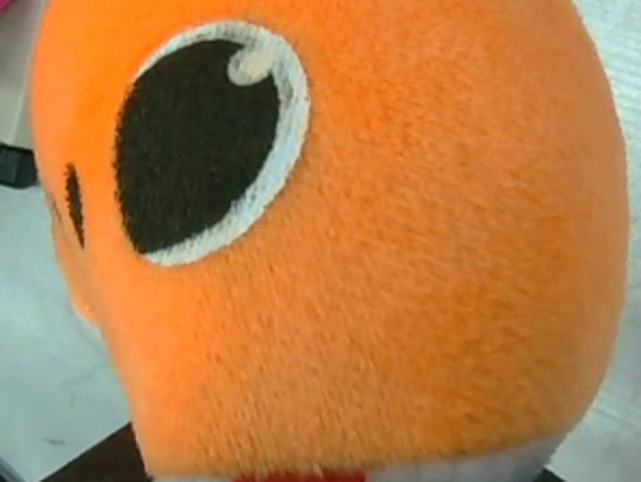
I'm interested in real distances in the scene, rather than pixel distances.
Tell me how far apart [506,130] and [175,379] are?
37mm

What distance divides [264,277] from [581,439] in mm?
274

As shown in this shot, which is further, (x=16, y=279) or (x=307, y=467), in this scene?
(x=16, y=279)

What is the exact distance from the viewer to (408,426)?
74mm

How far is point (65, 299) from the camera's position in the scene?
494 mm

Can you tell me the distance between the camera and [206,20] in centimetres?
8.1

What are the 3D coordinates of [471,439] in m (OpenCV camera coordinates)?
(0.013, 0.017, 0.075)

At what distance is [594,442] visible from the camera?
316 millimetres

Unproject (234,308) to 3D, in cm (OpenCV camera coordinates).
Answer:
(-0.8, 0.6, 7.5)

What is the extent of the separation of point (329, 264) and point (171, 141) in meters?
0.019

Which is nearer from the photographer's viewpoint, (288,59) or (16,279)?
(288,59)

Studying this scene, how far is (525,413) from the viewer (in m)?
0.076

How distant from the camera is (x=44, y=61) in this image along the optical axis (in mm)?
97

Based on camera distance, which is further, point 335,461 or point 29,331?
point 29,331

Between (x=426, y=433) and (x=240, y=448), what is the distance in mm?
16

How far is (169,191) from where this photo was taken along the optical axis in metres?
0.079

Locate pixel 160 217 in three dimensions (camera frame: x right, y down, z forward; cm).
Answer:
(-1.5, -0.2, 7.9)

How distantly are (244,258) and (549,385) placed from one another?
3.0 centimetres

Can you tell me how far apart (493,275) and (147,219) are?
0.105 feet

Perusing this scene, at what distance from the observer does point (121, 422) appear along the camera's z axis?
46.6 cm

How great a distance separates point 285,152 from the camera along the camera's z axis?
75 mm
